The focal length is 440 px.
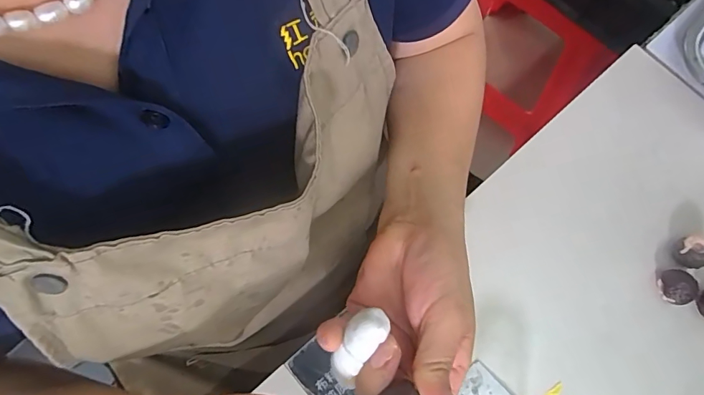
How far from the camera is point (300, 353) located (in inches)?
12.84

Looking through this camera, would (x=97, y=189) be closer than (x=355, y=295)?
Yes

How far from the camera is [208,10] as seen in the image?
0.615 ft

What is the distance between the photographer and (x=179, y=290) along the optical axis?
0.755 ft

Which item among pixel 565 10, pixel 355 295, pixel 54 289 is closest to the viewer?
pixel 54 289

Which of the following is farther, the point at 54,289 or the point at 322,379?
the point at 322,379

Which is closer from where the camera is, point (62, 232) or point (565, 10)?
point (62, 232)

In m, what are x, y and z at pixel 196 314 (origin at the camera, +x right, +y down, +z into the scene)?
(-0.085, 0.065, 0.253)

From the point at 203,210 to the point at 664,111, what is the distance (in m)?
0.372

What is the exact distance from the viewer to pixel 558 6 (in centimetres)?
73.0

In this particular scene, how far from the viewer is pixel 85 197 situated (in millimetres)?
207

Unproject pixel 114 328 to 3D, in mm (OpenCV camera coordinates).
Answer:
(-120, 68, 237)

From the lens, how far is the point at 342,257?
37.5 cm

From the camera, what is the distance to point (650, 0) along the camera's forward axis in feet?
1.924

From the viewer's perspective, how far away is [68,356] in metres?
0.253

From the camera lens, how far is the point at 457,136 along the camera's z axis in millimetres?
299

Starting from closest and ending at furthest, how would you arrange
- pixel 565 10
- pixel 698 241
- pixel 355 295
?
1. pixel 355 295
2. pixel 698 241
3. pixel 565 10

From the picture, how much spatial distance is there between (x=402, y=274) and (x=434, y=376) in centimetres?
5.6

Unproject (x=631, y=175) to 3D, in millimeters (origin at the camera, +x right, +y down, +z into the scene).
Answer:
(233, -18, 350)

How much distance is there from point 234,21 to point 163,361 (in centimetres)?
36.0

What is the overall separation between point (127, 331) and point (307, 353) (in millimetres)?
126

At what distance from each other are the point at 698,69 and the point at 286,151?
34.3 cm

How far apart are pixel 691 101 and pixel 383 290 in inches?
12.72
